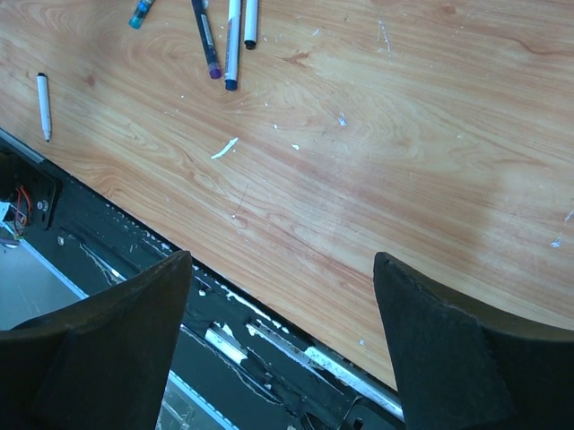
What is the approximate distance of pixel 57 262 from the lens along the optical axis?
1.449ft

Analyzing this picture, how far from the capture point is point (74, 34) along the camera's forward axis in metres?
0.407

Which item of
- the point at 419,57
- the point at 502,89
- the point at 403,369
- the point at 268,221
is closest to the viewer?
the point at 403,369

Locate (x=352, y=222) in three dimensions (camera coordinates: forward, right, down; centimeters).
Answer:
(27.0, 5.2, 0.8)

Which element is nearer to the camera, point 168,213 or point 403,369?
point 403,369

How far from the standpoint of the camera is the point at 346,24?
0.859 feet

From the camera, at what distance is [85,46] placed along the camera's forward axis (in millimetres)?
399

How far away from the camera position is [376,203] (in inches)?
10.25

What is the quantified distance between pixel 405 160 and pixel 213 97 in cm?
18.2

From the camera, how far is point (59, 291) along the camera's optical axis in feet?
1.467

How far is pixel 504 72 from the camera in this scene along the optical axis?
0.219 meters

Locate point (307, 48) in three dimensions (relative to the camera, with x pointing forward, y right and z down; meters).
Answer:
(0.277, 0.018, -0.131)

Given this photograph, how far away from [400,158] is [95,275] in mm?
363

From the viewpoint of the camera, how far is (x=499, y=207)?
0.224 m

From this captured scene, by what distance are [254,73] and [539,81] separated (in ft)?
0.678

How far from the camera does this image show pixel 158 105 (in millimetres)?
353

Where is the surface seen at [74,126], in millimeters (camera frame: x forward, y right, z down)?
(416, -253, -104)

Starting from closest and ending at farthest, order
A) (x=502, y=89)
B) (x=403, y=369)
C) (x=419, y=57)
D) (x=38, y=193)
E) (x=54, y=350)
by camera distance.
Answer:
(x=54, y=350), (x=403, y=369), (x=502, y=89), (x=419, y=57), (x=38, y=193)

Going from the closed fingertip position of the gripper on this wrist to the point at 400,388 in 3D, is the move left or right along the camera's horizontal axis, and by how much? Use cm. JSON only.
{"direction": "right", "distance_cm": 4.5}

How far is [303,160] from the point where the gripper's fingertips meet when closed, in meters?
0.151

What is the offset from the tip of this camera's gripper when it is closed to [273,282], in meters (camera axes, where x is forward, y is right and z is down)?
(0.156, -0.004, 0.041)

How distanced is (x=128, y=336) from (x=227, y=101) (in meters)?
0.262

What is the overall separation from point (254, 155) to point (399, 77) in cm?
13.1

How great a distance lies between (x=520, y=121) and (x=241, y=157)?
20.9 cm

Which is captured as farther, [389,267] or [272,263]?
[272,263]

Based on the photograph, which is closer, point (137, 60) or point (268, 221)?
point (268, 221)

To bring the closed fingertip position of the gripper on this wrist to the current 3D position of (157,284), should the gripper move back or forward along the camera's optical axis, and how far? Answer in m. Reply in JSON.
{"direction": "back", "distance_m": 0.040}
